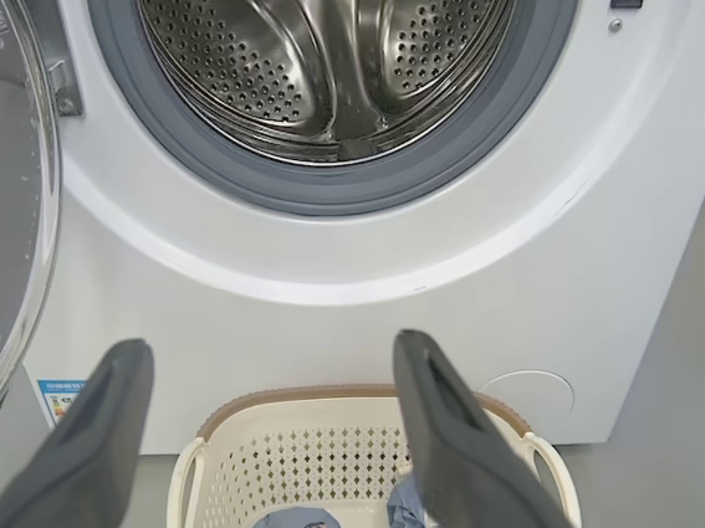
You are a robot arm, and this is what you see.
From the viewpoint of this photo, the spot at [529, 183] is 48.7 cm away.
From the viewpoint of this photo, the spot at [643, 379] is 75.9 cm away.
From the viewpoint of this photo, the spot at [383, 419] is 57.3 cm away.
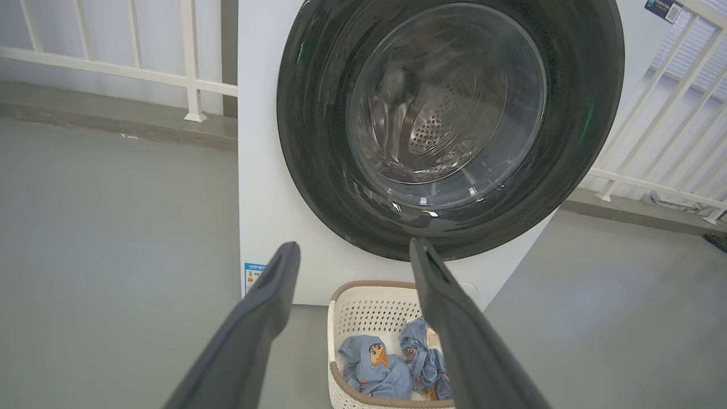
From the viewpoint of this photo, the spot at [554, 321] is 75.6 cm away.
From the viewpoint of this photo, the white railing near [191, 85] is 107.2 cm away.
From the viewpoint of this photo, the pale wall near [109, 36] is 96.1 cm away.
